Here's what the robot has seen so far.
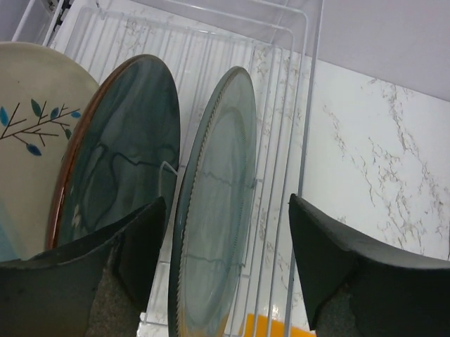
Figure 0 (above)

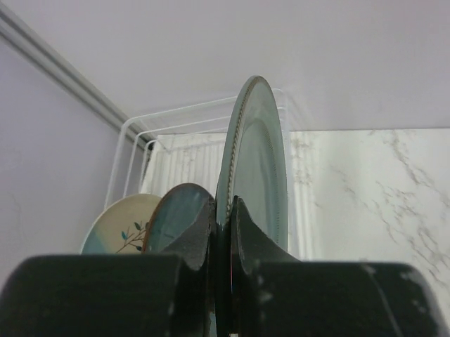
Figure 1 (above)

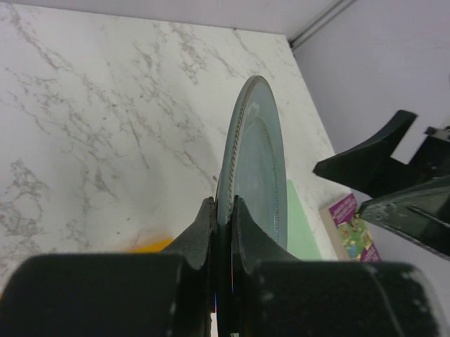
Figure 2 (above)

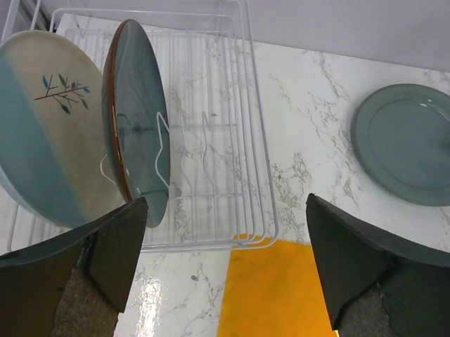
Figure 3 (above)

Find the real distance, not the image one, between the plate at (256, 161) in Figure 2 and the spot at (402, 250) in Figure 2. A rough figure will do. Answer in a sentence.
The Euclidean distance from the plate at (256, 161) in Figure 2 to the spot at (402, 250) in Figure 2 measures 74 centimetres.
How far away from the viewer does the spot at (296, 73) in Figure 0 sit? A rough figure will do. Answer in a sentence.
The z-distance from the camera to the spot at (296, 73) in Figure 0 is 40 centimetres.
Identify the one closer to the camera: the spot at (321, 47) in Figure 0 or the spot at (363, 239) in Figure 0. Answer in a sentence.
Between the spot at (321, 47) in Figure 0 and the spot at (363, 239) in Figure 0, the one more in the foreground is the spot at (363, 239) in Figure 0.
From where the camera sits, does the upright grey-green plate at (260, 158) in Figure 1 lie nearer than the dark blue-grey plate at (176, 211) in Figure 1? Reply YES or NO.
YES
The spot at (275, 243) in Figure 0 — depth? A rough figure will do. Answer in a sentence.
As far as I can tell, the spot at (275, 243) in Figure 0 is 32 centimetres from the camera.
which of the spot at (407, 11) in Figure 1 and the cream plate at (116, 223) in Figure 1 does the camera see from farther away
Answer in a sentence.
In terms of distance to the camera, between the spot at (407, 11) in Figure 1 and the cream plate at (116, 223) in Figure 1 the larger belongs to the cream plate at (116, 223) in Figure 1.
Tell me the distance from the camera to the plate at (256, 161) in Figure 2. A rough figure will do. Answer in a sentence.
The camera's distance to the plate at (256, 161) in Figure 2 comes out to 21 centimetres.
